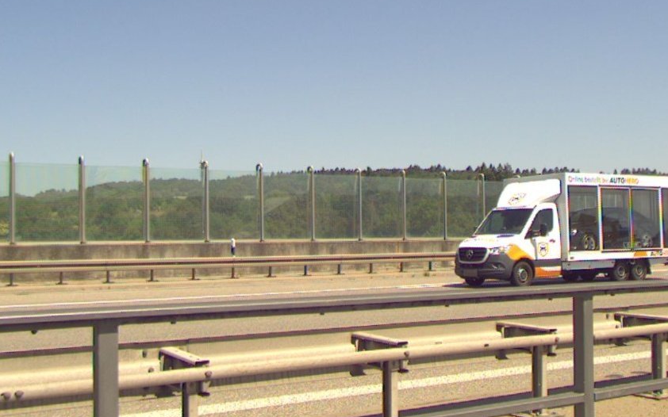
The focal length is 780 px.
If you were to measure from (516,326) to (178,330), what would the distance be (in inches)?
249

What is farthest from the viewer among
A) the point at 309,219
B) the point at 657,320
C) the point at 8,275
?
the point at 309,219

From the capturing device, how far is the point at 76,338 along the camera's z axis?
10.1 meters

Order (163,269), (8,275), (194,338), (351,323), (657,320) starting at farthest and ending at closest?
1. (163,269)
2. (8,275)
3. (351,323)
4. (194,338)
5. (657,320)

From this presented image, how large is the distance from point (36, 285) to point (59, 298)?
182 inches

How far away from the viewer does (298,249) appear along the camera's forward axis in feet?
84.0

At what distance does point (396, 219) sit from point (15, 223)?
535 inches

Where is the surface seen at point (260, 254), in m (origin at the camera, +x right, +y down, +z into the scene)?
(-2.37, 1.43, 24.81)

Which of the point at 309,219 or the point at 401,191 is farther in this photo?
the point at 401,191

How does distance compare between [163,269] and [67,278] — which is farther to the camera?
[163,269]

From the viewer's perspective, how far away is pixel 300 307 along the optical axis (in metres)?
14.2

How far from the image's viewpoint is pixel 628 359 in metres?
8.29

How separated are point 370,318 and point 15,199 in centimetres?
1349

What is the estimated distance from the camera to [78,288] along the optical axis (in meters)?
19.7

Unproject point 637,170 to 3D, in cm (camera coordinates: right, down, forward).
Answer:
(895, -108, 2360)

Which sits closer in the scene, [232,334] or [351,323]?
[232,334]

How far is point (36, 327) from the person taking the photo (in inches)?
440

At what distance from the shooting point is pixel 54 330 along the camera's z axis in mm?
10949

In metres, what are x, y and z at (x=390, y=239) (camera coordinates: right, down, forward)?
(2.04, 1.07, 28.95)

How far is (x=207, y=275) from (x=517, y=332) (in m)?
18.5

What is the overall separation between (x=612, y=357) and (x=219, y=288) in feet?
39.5

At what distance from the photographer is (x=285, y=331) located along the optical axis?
35.5ft

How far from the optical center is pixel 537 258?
70.3 feet
